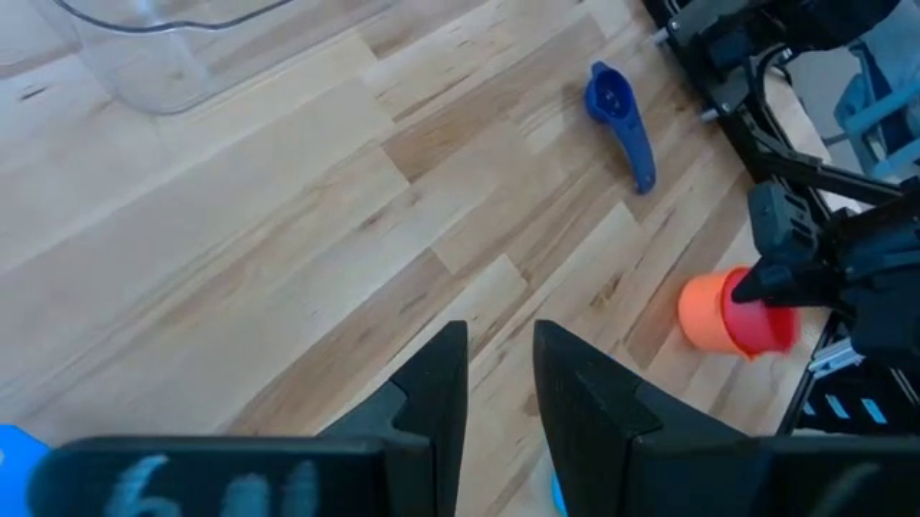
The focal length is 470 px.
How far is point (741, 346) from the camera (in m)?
0.42
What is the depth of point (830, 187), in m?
0.52
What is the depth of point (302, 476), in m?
0.04
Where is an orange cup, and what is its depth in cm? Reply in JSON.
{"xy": [700, 316], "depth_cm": 43.9}
